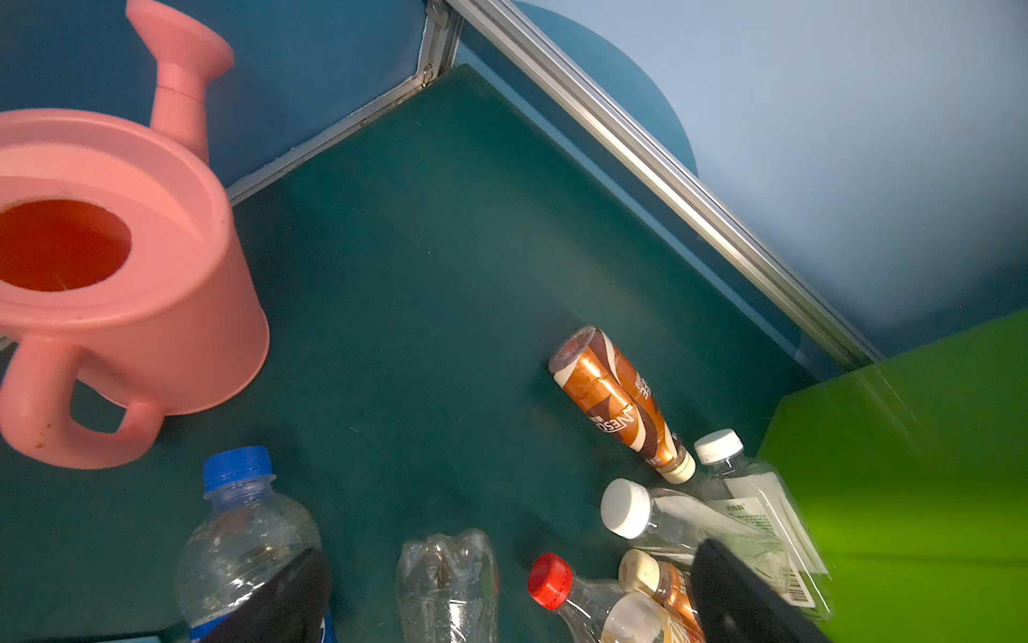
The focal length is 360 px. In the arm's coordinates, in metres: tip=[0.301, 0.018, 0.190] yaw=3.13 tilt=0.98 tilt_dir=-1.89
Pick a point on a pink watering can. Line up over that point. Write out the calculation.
Pink watering can: at (130, 309)
Where the gripper would land: (391, 548)
Gap right in the image ≈ -0.124 m
Gap up in the image ≈ 0.079 m
Image right, in the arm's axes = (cos(yaw), sin(yaw)) = (cos(3.13), sin(3.13)) = (-1.000, 0.012)
Image up, in the arm's axes = (-sin(yaw), cos(yaw)) = (-0.012, -1.000)
Move = gap right × image right + gap up × image up = -0.124 × (-1.000, 0.012) + 0.079 × (-0.012, -1.000) = (0.123, -0.080) m
New position = tip + move = (0.301, 0.018) + (0.123, -0.080) = (0.424, -0.062) m
Length of the move = √(0.123² + (-0.080)²) = 0.147 m
Lined up before the move (within 0.02 m)? 0.147 ≥ 0.02, so no
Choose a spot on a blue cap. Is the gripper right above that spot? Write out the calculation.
Blue cap: at (237, 465)
Where the gripper would land: (391, 548)
Gap right in the image ≈ -0.091 m
Gap up in the image ≈ 0.039 m
Image right, in the arm's axes = (cos(yaw), sin(yaw)) = (cos(3.13), sin(3.13)) = (-1.000, 0.012)
Image up, in the arm's axes = (-sin(yaw), cos(yaw)) = (-0.012, -1.000)
Move = gap right × image right + gap up × image up = -0.091 × (-1.000, 0.012) + 0.039 × (-0.012, -1.000) = (0.091, -0.040) m
New position = tip + move = (0.301, 0.018) + (0.091, -0.040) = (0.392, -0.022) m
Length of the move = √(0.091² + (-0.040)²) = 0.099 m
Lined up (within 0.02 m)? 0.099 ≥ 0.02, so no
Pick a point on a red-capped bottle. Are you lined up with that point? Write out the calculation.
Red-capped bottle: at (605, 612)
Where the gripper would land: (391, 548)
Gap right in the image ≈ 0.135 m
Gap up in the image ≈ -0.037 m
Image right, in the arm's axes = (cos(yaw), sin(yaw)) = (cos(3.13), sin(3.13)) = (-1.000, 0.012)
Image up, in the arm's axes = (-sin(yaw), cos(yaw)) = (-0.012, -1.000)
Move = gap right × image right + gap up × image up = 0.135 × (-1.000, 0.012) + (-0.037) × (-0.012, -1.000) = (-0.135, 0.039) m
New position = tip + move = (0.301, 0.018) + (-0.135, 0.039) = (0.166, 0.057) m
Length of the move = √((-0.135)² + 0.039²) = 0.141 m
Lined up (within 0.02 m)? 0.141 ≥ 0.02, so no
